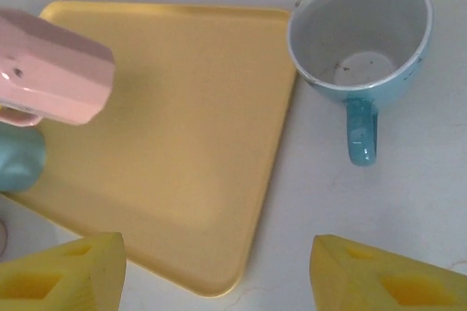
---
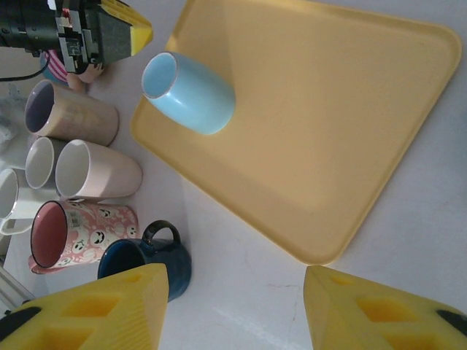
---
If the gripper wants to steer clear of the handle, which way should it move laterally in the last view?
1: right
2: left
1: right
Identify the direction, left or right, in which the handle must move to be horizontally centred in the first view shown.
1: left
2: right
1: left
